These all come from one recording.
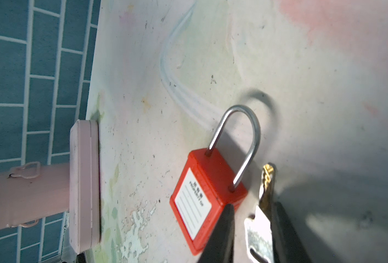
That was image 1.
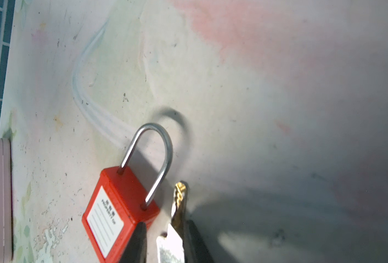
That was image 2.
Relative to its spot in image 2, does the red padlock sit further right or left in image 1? right
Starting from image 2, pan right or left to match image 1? left
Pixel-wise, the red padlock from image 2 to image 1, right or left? right
